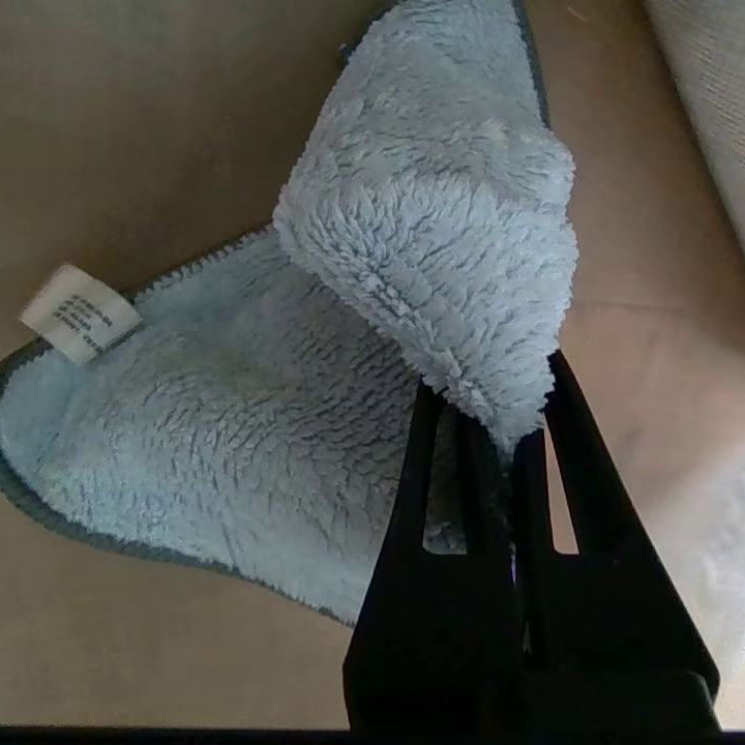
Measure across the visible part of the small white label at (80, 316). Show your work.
True size ≈ 2.2 cm
Opposite edges: (55, 349), (106, 284)
Size in pixels = √((106 − 55)² + (349 − 284)²) = 83 px
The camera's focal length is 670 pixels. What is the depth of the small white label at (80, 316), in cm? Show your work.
Depth = focal length × true size ÷ size in pixels = 670 × 2.2 ÷ 83 = 17.8 cm
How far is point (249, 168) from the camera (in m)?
0.210
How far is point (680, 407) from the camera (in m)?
0.386
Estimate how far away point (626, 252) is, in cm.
31.5
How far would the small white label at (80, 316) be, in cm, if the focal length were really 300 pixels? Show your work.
Depth = focal length × true size ÷ size in pixels = 300 × 2.2 ÷ 83 = 8.0 cm
